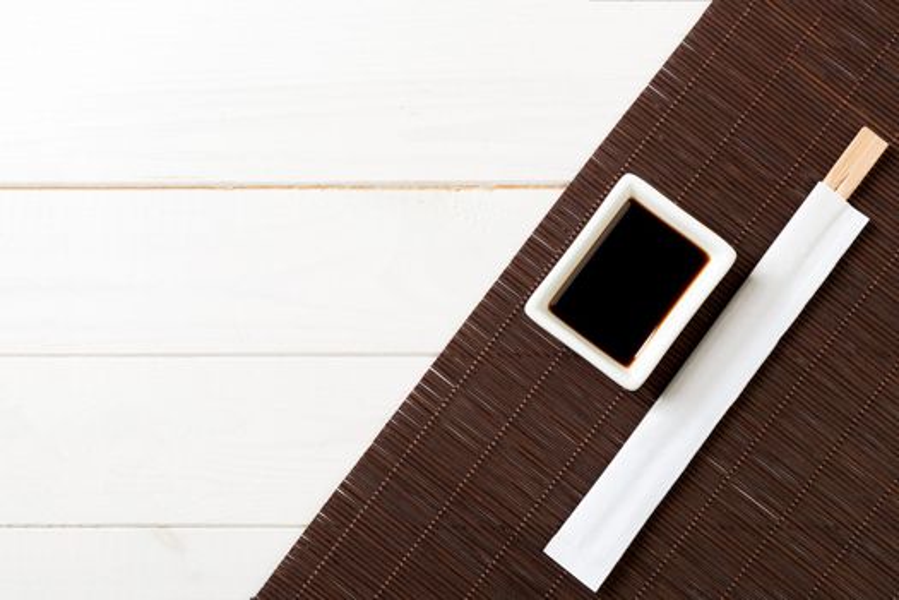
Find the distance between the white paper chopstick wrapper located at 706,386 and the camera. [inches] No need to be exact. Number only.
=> 25
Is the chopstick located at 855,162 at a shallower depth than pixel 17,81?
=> Yes.
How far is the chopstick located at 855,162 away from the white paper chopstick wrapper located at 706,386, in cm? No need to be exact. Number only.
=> 11
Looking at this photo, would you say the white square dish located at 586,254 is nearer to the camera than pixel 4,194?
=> Yes.
